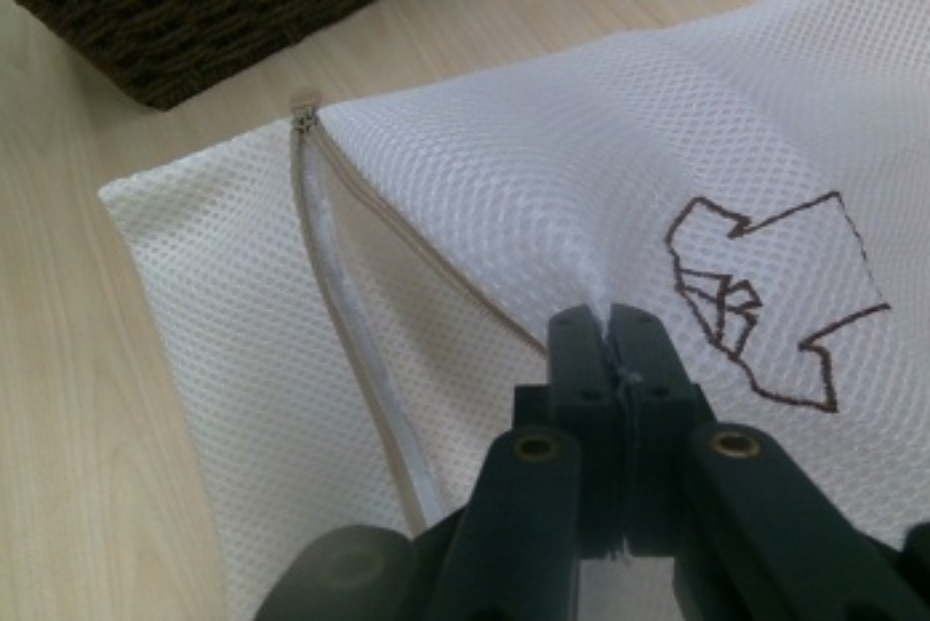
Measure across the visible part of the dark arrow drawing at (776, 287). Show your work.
Actual size ≈ 6.4 cm
Opposite edges: (747, 217), (829, 411)
Size in pixels = √((829 − 747)² + (411 − 217)²) = 211 px
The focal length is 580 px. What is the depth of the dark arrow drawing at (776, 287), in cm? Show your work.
Depth = focal length × actual size / size in pixels = 580 × 6.4 / 211 = 17.6 cm
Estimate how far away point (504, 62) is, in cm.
28.1
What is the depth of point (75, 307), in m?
0.261
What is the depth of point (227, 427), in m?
0.186
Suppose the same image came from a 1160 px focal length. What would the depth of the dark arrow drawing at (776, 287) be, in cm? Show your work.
Depth = focal length × actual size / size in pixels = 1160 × 6.4 / 211 = 35.2 cm
